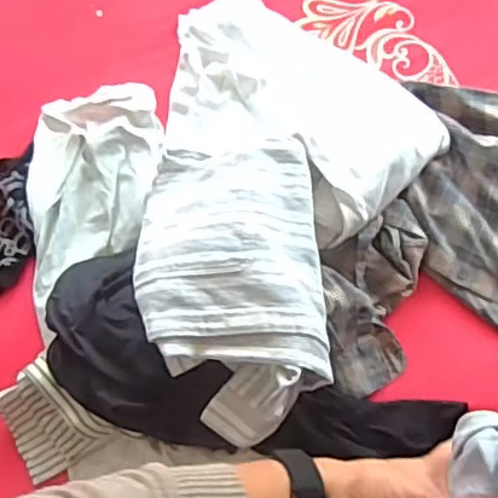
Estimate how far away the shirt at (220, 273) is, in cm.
81.8
